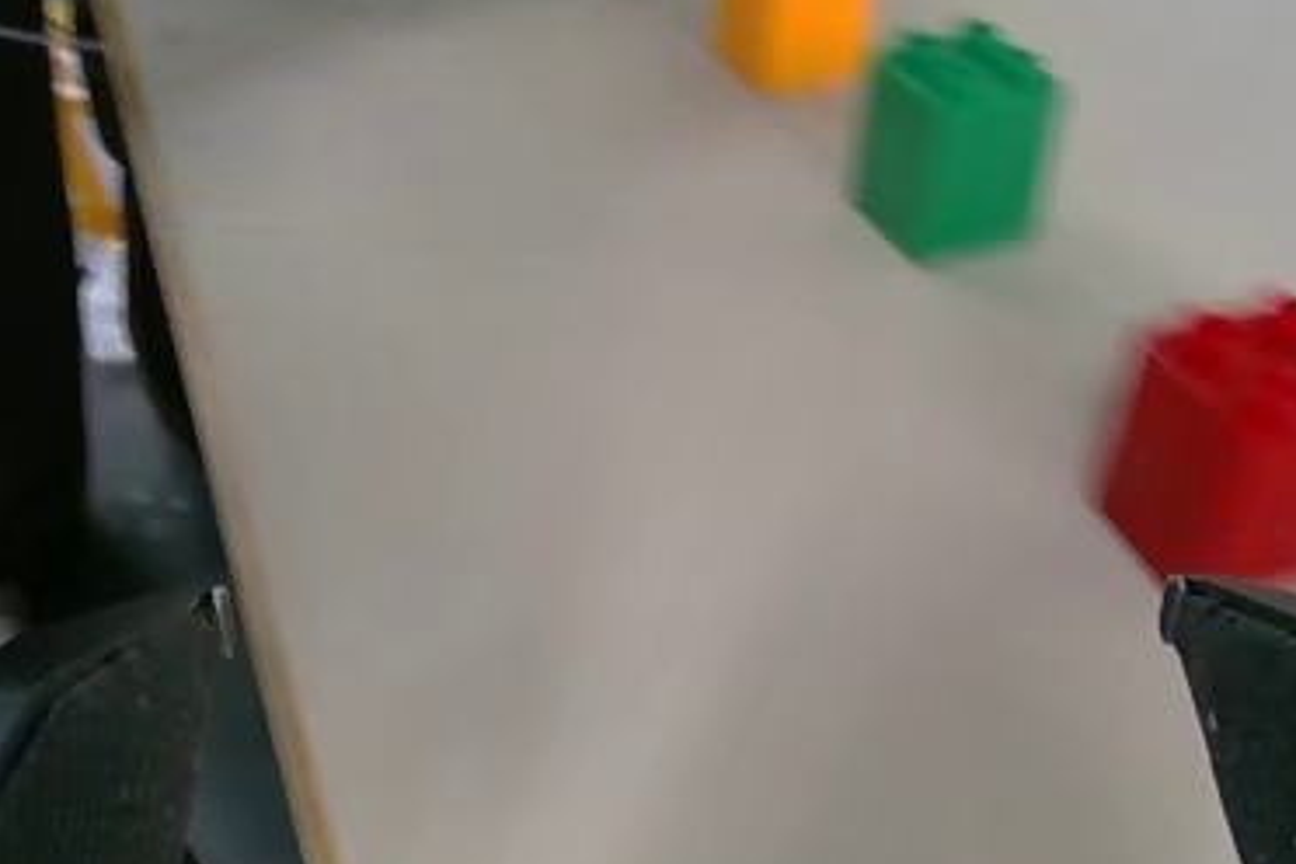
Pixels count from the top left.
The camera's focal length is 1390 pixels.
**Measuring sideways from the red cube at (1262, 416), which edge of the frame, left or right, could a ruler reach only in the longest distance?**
left

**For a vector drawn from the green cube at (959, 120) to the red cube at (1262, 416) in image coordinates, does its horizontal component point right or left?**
right

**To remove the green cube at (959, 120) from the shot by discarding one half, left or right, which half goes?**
right

